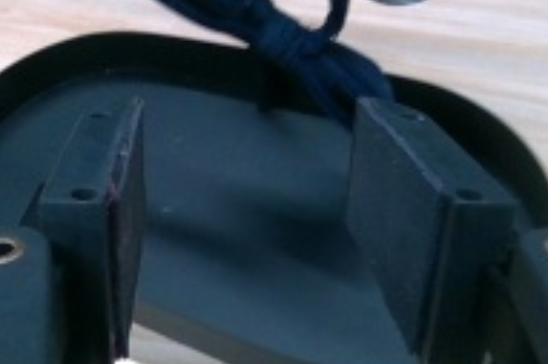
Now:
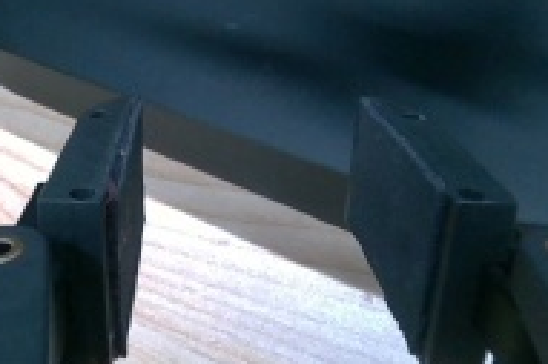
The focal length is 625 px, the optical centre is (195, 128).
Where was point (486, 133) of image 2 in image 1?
[341, 295]
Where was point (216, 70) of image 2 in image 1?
[155, 245]
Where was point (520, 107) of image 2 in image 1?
[365, 275]
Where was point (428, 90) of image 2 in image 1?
[304, 262]
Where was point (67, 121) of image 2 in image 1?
hidden
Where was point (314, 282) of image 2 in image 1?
out of view
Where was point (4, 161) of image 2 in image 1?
out of view
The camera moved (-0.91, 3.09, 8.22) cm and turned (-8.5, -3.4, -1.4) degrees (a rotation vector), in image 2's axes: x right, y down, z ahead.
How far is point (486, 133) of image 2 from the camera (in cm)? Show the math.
Match in image 1: (341, 295)
Lens distortion: small
Without the rotation = (341, 295) rotated by (8.5, 3.4, 1.4) degrees = (373, 204)
Disparity in x = 373 − 486 = -113 px
Pixels from centre = 373 − 195 = 178 px
Depth = (focal length × move right − pixels from centre × move ahead) / disparity = (625 × (-0.91) − 178 × 8.22) / (-113) = (-568.75 − 1463.16) / (-113) = -2031.91 / (-113) = 18.0 cm
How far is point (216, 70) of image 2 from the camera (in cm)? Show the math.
Match in image 1: (155, 245)
Lens distortion: small
Without the rotation = (155, 245) rotated by (8.5, 3.4, 1.4) degrees = (191, 150)
Disparity in y = 150 − 70 = 80 px
Pixels from centre = 150 − 128 = 22 px
Depth = (focal length × move down − pixels from centre × move ahead) / disparity = (625 × 3.09 − 22 × 8.22) / 80 = (1931.25 − 180.84) / 80 = 1750.41 / 80 = 21.9 cm
